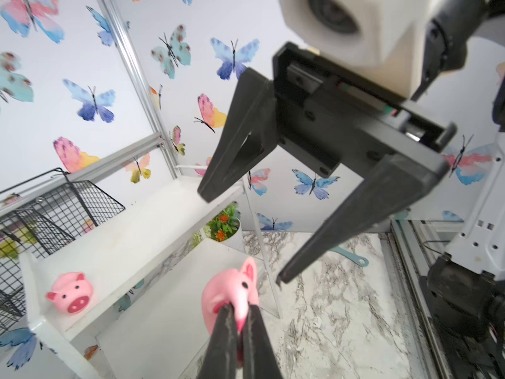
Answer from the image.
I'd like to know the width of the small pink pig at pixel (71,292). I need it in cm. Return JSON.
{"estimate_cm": 3.8}
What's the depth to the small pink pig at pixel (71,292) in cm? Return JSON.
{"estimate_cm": 20.3}
